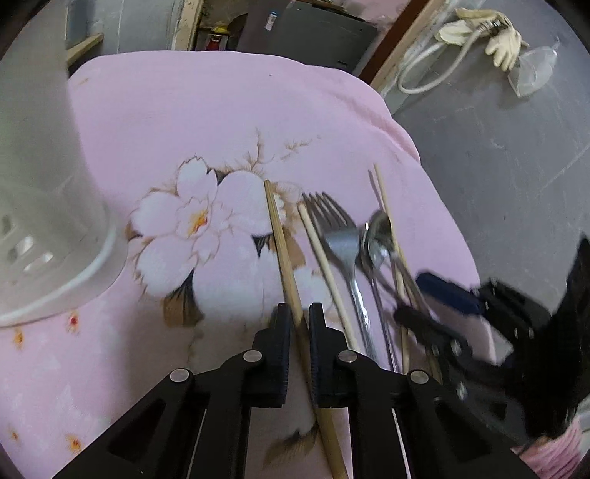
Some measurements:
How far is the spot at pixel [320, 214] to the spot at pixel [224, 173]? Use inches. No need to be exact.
About 3 inches

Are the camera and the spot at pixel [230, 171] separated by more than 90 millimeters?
Yep

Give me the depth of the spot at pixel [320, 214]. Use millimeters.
About 167 millimeters

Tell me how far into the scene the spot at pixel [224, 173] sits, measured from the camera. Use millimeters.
About 150 millimeters

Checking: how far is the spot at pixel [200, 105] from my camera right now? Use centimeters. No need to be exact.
About 18 centimeters

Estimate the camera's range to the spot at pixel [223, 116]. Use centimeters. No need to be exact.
About 18 centimeters

